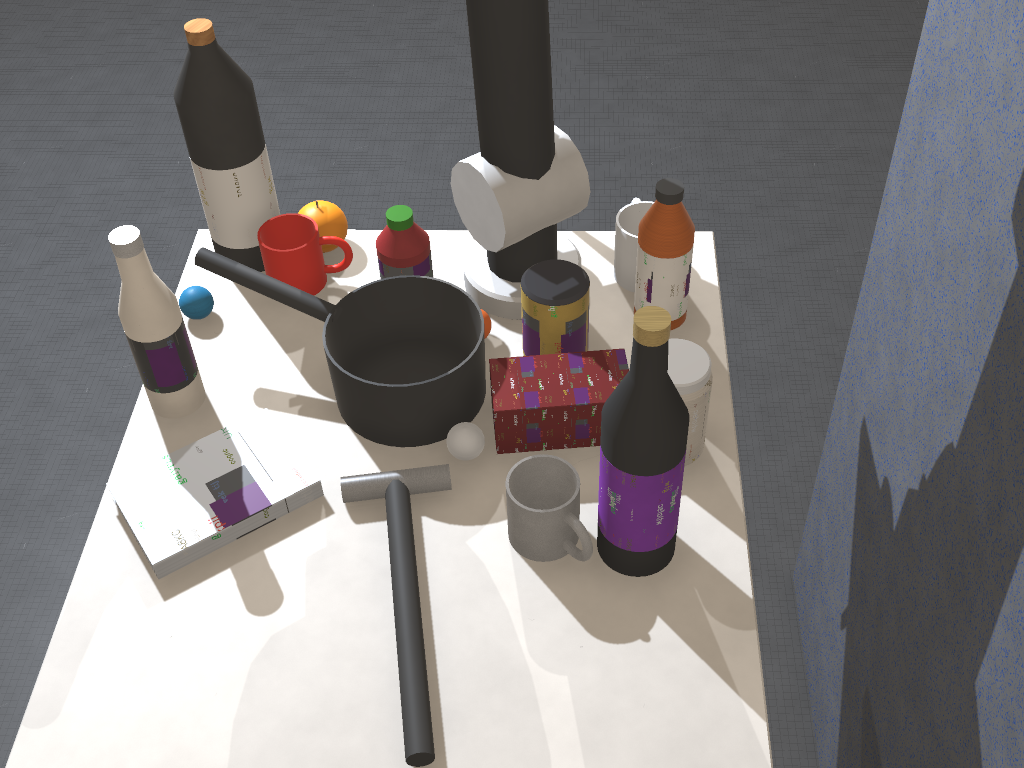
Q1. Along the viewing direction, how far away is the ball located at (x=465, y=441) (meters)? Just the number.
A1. 1.2

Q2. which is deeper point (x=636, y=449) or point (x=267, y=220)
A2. point (x=267, y=220)

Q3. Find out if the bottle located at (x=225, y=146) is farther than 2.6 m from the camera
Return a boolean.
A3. False

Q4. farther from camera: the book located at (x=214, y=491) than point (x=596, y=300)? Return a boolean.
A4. False

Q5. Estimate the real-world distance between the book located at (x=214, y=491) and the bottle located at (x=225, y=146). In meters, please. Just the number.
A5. 0.4

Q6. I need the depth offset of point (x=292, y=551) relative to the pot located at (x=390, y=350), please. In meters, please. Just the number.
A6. -0.2

